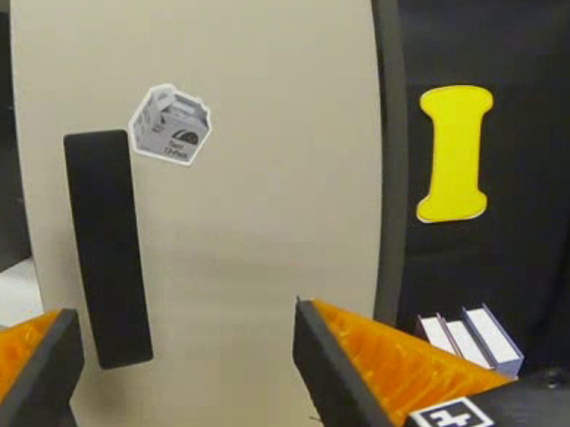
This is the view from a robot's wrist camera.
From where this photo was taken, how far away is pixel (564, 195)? approximately 98 centimeters
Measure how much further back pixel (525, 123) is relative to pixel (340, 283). approximately 58 centimeters
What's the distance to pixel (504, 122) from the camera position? approximately 93 centimeters
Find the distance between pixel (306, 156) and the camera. approximately 32 centimeters
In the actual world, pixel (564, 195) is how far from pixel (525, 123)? approximately 23 centimeters
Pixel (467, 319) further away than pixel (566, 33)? no
